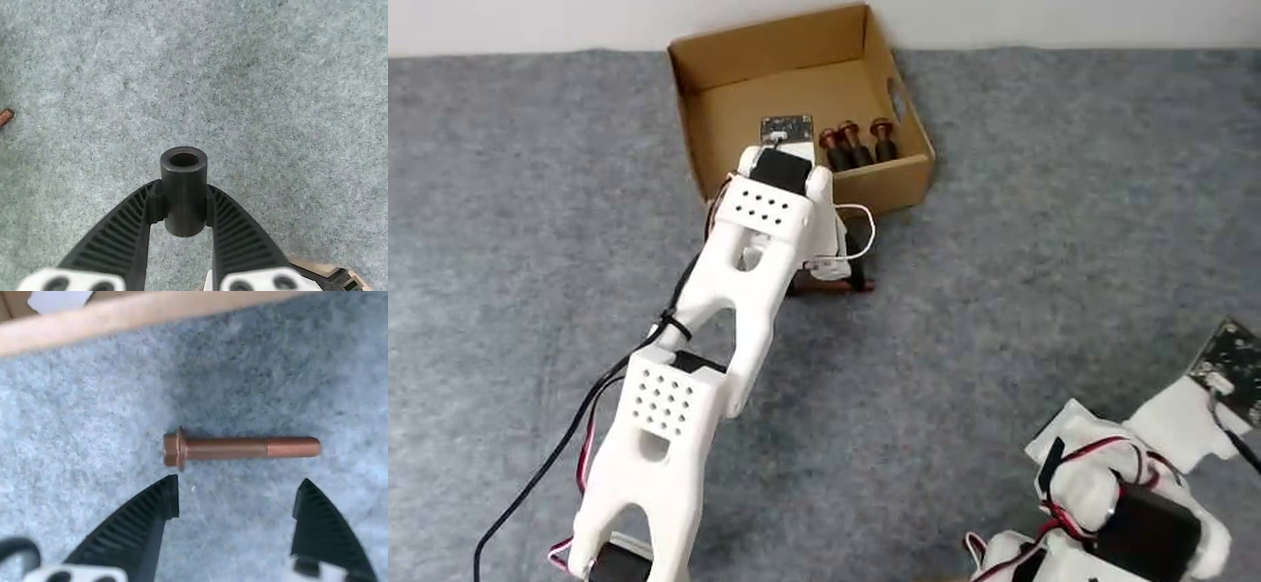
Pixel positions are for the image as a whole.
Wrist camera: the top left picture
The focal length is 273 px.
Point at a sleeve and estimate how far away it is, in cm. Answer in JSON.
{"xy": [183, 176], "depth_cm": 11.0}
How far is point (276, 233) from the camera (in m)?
0.223
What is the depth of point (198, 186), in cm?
11.4
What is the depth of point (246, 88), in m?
0.230
